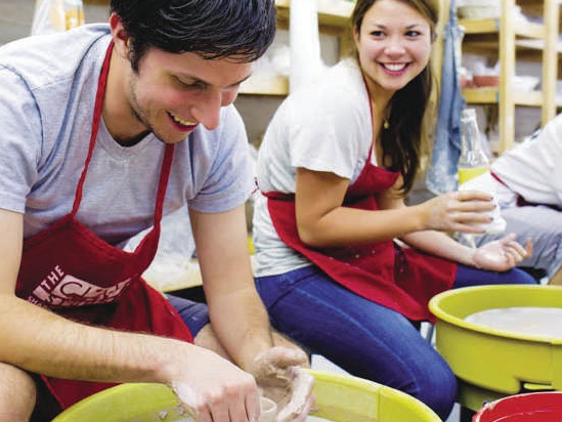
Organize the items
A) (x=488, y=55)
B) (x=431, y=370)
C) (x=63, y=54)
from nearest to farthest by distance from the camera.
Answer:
1. (x=63, y=54)
2. (x=431, y=370)
3. (x=488, y=55)

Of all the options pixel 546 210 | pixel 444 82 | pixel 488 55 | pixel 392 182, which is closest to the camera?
pixel 392 182

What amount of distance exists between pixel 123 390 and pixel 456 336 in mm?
708

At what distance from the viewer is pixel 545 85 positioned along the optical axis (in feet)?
16.1

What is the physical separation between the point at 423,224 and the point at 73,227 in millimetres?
888

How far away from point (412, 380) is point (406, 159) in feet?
2.47

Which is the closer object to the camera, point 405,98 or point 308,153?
point 308,153

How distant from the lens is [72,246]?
124 cm

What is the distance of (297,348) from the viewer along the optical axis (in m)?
1.30

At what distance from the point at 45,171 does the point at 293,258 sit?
0.78m

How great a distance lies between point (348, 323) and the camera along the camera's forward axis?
167cm

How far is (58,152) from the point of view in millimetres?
1193

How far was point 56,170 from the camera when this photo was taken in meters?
1.21

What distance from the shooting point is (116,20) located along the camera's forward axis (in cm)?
116

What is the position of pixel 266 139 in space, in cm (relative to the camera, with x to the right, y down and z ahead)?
(-4, -19, 196)

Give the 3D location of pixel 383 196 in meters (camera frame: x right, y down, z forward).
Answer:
(0.30, -0.04, 2.12)

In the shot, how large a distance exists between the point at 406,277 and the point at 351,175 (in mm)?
413

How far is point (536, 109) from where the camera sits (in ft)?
21.9

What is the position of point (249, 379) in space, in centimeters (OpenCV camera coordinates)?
(-4, 24, 105)

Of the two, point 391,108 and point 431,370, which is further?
point 391,108

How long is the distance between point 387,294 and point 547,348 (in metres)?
0.50

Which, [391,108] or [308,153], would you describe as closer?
[308,153]

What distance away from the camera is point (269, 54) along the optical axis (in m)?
3.36
